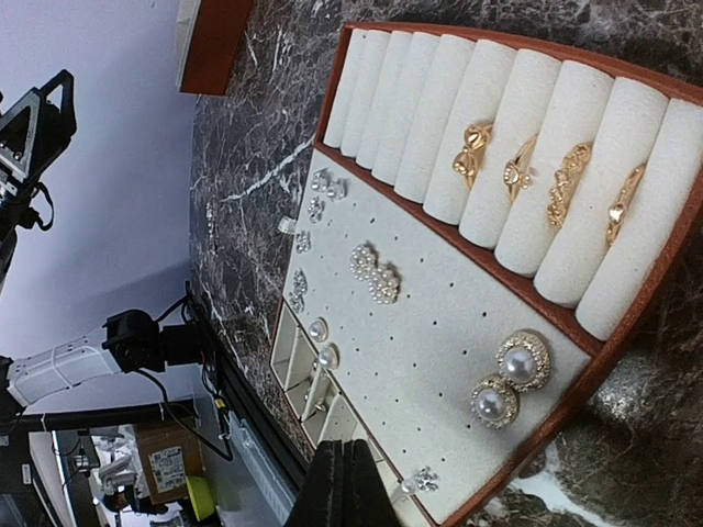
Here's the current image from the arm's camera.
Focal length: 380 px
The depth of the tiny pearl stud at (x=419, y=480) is 12.0 cm.
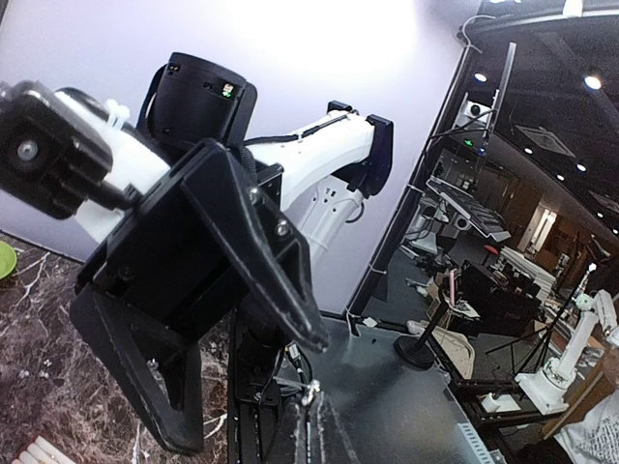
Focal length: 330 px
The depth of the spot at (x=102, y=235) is 14.2 cm.
